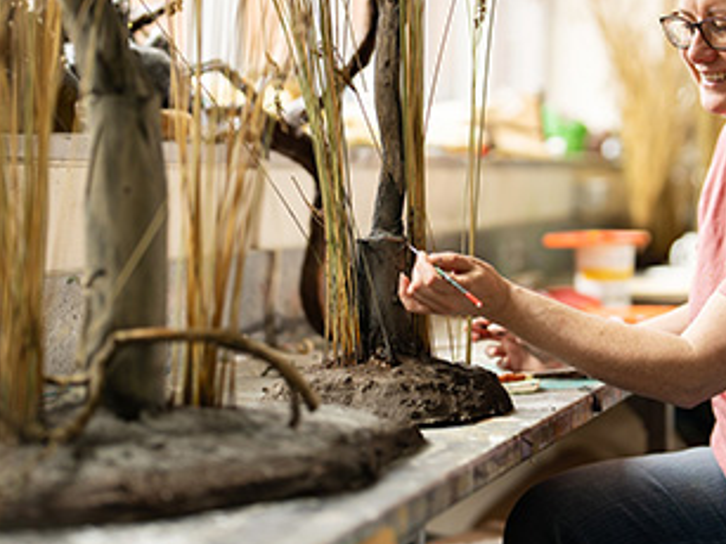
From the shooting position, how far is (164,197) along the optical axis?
1.24 m

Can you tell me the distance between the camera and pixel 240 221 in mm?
1297

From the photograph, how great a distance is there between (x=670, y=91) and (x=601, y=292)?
1.79 m

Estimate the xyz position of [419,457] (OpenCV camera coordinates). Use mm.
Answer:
(58, 190, 1332)

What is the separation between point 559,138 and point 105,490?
12.6 ft

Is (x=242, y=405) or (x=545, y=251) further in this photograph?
(x=545, y=251)

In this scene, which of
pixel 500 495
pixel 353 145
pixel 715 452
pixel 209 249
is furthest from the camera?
pixel 500 495

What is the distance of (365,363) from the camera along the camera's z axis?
163 centimetres

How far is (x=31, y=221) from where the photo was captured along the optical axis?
3.93 feet

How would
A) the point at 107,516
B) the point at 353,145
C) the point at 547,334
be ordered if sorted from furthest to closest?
the point at 353,145
the point at 547,334
the point at 107,516

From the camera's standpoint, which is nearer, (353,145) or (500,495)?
(353,145)

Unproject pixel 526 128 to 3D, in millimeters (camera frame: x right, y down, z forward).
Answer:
(518, -454, 4103)

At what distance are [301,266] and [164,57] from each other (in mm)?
556

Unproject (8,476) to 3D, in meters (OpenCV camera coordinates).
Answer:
(-0.29, 0.17, 1.07)

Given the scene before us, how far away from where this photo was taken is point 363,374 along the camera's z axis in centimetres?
156

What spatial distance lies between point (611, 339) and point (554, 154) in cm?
289

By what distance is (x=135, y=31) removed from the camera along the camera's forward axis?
2012mm

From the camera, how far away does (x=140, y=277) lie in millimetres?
1227

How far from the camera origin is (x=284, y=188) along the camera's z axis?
2.35 meters

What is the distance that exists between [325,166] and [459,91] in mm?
3299

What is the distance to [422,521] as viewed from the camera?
1.19 meters

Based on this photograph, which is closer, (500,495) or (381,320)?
(381,320)

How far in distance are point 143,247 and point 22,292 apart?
11cm
